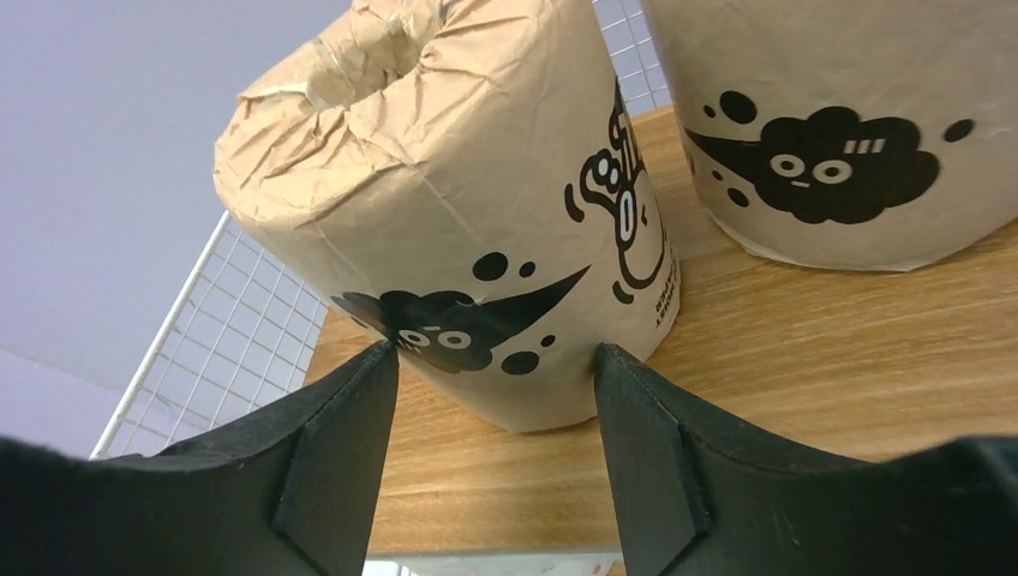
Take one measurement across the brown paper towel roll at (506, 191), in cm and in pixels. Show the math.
Real size: about 13.2 cm
Edges: (319, 35), (668, 327)
Size in the image = sqrt((668 - 319)^2 + (327 - 35)^2) = 455 px
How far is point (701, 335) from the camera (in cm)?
16.7
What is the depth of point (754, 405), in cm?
14.7
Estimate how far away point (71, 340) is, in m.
0.646
